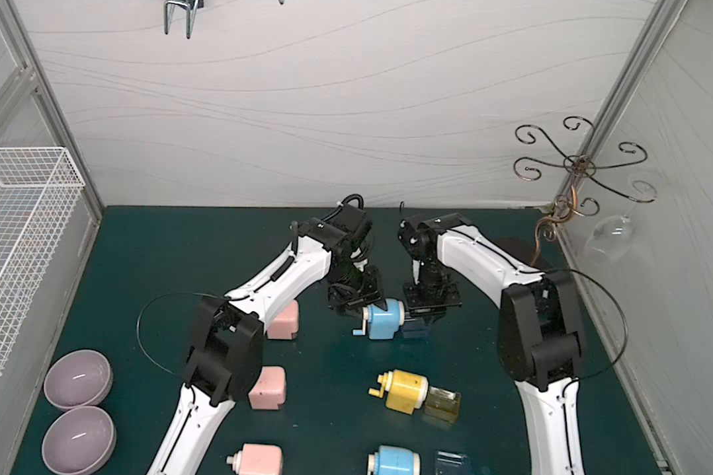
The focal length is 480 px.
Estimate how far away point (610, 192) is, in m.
0.831
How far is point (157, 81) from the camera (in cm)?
100.0
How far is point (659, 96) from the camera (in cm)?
92.5
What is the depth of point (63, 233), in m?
0.757
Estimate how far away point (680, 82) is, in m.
0.878
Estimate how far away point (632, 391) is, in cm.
97.9
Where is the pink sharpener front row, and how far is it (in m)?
(259, 466), 0.772 m
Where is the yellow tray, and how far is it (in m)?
(442, 406), 0.907 m
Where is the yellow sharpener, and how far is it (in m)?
(405, 391), 0.851 m
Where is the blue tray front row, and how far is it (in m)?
(452, 470), 0.837 m
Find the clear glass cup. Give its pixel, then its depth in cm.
(612, 238), 88.6 cm
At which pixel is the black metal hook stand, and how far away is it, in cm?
(582, 169), 86.4 cm
